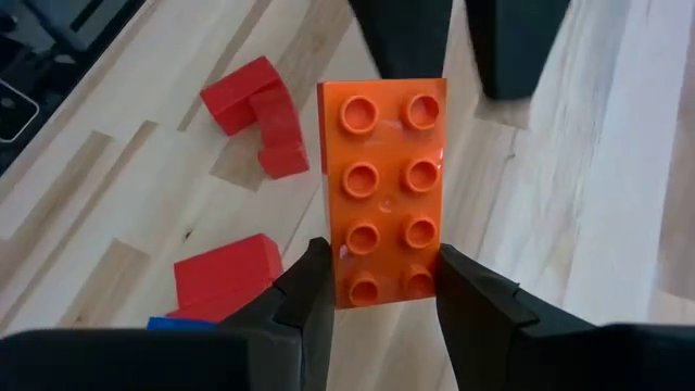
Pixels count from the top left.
What's the depth to the long orange block located at (382, 194)?
Around 94 mm

What's the spatial distance between the spot at pixel (427, 231) and the long orange block located at (382, 194)?
Around 16 mm

Quick one: the spot at pixel (427, 231) nearer the lens than the spot at pixel (495, 129)?
Yes

What's the distance to the spot at pixel (489, 153) from the camera position?
Around 256 mm

Camera distance of the spot at pixel (244, 201)?
Around 268 mm

